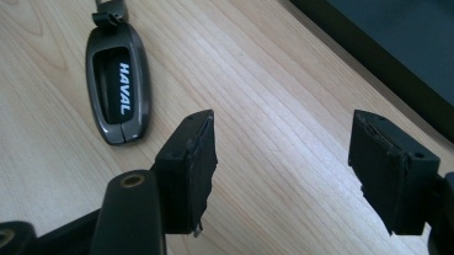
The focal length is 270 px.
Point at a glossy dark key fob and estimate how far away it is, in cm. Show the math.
Pixel: (116, 68)
Edges: (86, 67), (146, 59)
Apparent size = sqrt((146 - 86)**2 + (67 - 59)**2) = 61 px
Real size ~ 3.9 cm
Distance = focal length * real size / apparent size = 270 * 3.9 / 61 = 17.3 cm
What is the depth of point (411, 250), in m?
0.162
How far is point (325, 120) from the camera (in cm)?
18.6
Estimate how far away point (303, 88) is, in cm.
19.3
